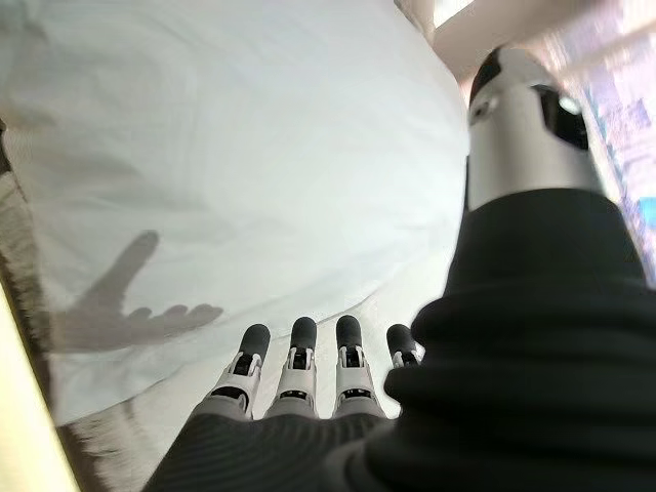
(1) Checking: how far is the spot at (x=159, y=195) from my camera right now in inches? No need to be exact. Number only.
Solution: 12
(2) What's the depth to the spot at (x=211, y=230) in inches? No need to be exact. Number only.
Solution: 12
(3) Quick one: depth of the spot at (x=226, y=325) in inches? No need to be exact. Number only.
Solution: 13
